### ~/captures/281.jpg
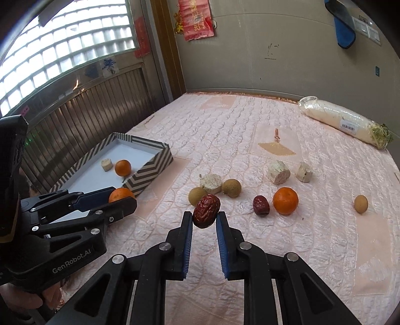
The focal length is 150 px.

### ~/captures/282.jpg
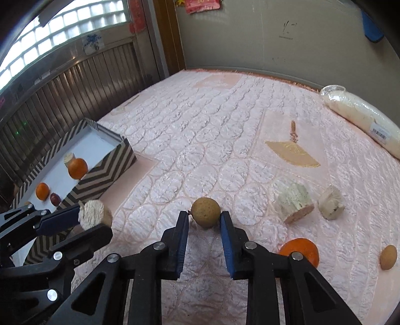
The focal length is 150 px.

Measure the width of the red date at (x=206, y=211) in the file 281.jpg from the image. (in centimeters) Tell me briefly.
Approximately 1.8 cm.
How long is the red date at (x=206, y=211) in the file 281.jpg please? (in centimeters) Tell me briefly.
Maybe 2.8 cm.
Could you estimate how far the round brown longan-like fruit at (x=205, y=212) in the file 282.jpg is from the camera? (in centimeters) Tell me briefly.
About 11.1 cm.
